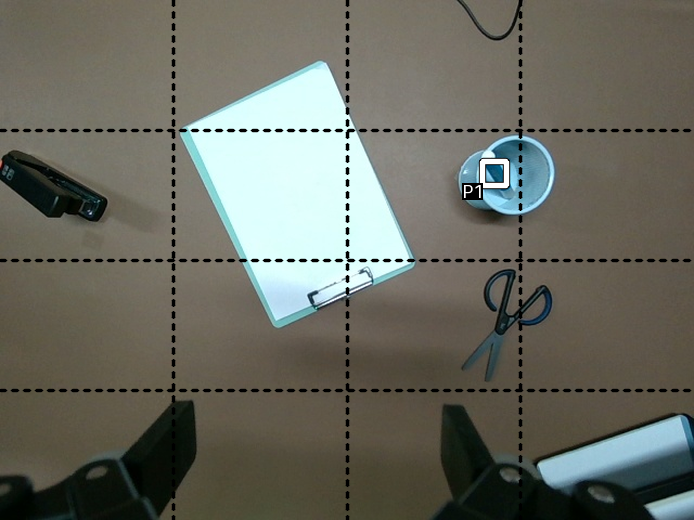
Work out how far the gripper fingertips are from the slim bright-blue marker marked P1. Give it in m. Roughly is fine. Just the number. 0.44
